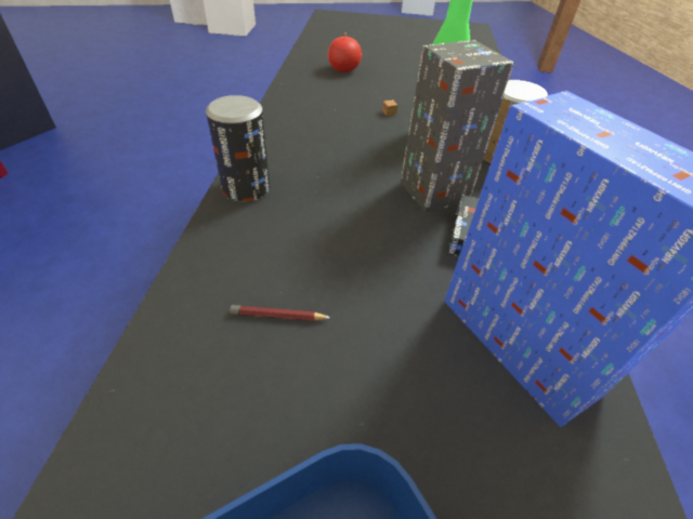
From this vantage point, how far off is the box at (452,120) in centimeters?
Maybe 47 cm.
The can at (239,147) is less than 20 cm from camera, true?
nope
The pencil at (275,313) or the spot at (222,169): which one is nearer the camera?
The nearer one is the pencil at (275,313).
